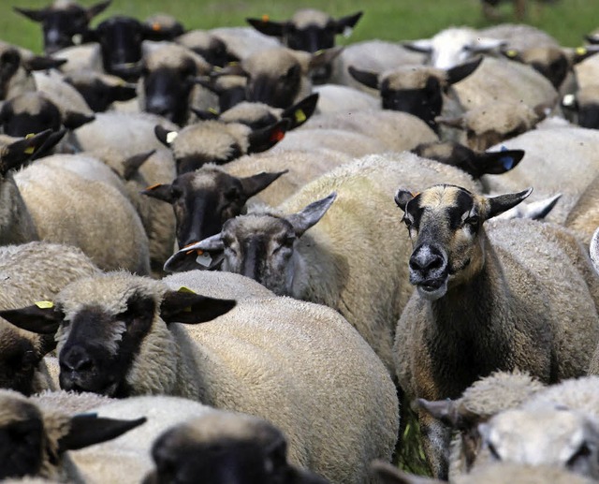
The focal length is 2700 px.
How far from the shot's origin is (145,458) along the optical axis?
805 cm

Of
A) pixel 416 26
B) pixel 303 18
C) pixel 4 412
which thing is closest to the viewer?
pixel 4 412

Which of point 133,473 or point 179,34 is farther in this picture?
point 179,34

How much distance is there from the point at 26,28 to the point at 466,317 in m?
36.4

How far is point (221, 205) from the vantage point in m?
16.0

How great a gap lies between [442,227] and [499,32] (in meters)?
24.8

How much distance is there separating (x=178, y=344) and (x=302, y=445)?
65 cm

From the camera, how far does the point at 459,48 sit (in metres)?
30.3

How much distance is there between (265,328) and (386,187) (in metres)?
4.23

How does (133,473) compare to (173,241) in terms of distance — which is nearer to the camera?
(133,473)

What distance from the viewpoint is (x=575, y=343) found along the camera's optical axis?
12984 mm

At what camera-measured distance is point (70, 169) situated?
17.5 m

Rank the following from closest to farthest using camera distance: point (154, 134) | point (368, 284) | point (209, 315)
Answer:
point (209, 315) → point (368, 284) → point (154, 134)

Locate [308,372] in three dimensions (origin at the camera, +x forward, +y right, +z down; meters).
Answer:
(10.77, 0.04, 0.52)

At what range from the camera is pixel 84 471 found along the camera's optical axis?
7.86 meters

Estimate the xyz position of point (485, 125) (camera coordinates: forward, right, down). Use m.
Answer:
(21.73, 1.50, -0.94)

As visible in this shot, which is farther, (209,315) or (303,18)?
(303,18)

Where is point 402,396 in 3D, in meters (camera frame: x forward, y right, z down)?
(14.99, 0.58, 0.86)

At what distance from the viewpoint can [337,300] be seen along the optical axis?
14.5 metres

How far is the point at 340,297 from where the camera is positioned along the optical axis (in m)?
14.5

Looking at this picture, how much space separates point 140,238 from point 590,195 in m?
2.90

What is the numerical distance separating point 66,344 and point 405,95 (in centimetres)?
1449

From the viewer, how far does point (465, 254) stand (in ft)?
38.6
